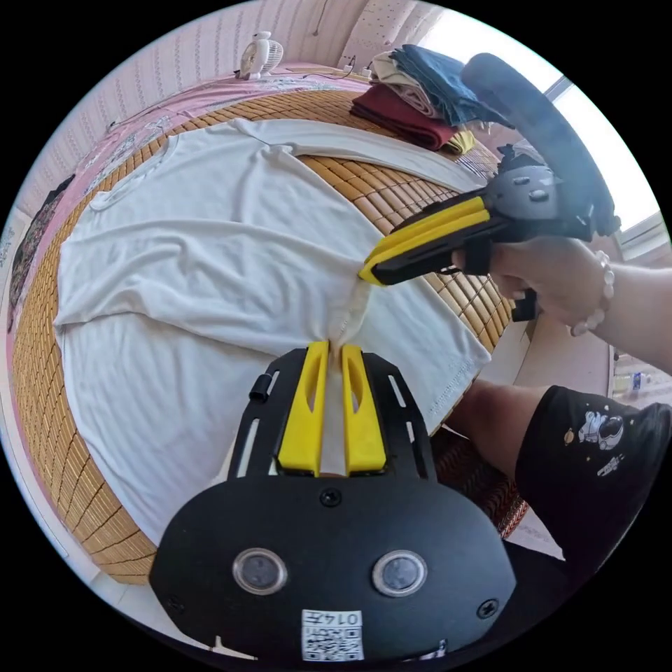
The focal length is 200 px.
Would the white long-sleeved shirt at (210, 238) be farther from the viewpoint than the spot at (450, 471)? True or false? False.
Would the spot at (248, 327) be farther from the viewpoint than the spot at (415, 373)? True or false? False.
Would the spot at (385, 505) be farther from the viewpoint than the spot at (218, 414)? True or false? False.
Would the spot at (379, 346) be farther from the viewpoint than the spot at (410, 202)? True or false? False.
